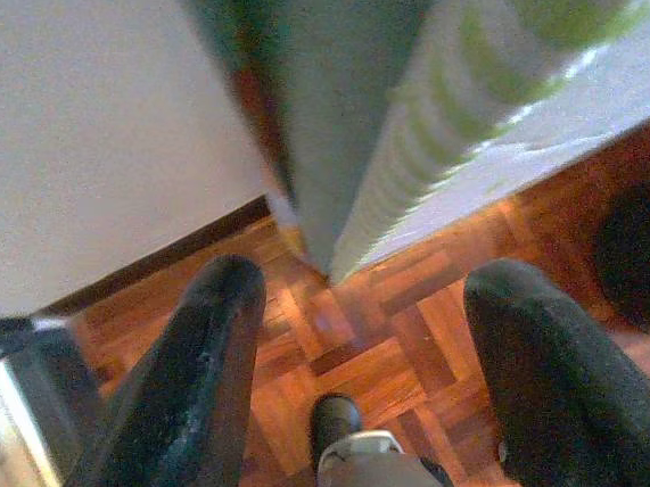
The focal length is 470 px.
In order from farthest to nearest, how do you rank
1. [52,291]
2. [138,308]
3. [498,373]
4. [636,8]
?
[138,308] → [52,291] → [498,373] → [636,8]

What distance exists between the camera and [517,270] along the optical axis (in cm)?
9.0

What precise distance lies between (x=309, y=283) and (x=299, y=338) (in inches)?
3.57

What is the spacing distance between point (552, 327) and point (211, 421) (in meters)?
0.054

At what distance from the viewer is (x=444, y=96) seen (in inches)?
3.47

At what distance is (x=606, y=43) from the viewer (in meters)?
0.072

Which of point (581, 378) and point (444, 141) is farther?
point (444, 141)

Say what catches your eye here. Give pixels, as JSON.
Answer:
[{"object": "green-edged mattress", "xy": [344, 95]}]

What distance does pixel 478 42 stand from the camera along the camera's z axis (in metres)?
0.072

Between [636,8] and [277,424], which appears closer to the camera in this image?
[636,8]

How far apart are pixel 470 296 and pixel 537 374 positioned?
0.099ft

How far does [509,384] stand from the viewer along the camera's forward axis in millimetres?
82

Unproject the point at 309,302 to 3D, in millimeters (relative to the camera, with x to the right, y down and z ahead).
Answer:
(-27, 97, 747)

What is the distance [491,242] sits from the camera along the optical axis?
2.490 ft

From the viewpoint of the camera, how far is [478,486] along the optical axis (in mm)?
739

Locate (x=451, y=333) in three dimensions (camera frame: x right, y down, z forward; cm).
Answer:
(20.7, 15.0, 74.7)

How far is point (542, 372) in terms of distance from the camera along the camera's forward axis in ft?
0.229

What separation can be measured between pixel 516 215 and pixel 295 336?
42.2cm
